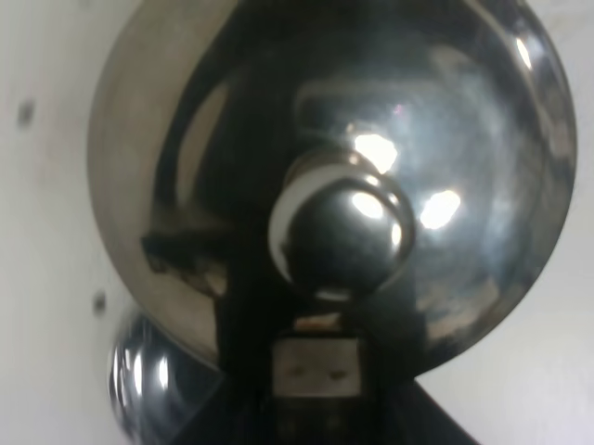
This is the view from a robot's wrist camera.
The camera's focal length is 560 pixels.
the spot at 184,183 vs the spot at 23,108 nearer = the spot at 184,183
